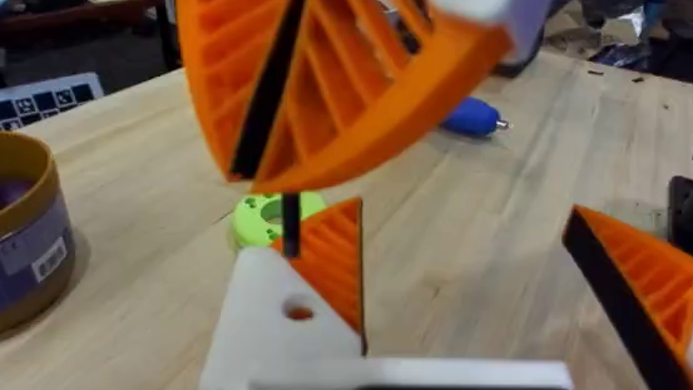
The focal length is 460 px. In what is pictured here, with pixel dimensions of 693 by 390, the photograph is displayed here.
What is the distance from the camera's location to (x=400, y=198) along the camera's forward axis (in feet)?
1.583

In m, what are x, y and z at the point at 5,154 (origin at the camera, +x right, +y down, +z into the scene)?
(-0.273, -0.032, 0.372)

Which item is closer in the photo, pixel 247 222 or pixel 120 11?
pixel 247 222

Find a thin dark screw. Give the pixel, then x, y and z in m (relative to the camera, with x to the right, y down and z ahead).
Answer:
(288, 222), at (-0.015, 0.007, 0.121)

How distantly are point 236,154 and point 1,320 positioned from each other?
0.298m

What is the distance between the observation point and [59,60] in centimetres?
311.1

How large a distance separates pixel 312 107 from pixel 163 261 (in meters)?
0.327

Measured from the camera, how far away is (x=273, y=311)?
11.4cm

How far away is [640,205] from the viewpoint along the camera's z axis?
0.494 meters

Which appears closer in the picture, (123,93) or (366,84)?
(366,84)

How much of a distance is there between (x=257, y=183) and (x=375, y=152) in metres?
0.033

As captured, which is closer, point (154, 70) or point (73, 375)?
point (73, 375)

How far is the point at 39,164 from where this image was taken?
0.366 m

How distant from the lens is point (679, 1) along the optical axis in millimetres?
1619

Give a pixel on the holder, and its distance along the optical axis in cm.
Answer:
[251, 225], 40.7 cm

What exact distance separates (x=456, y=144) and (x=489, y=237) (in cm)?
17.8

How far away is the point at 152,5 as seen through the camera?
4.887 ft

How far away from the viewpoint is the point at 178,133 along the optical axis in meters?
0.572

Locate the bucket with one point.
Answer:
(11, 267)

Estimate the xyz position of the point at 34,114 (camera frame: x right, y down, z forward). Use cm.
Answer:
(-93.4, -24.0, 139.1)
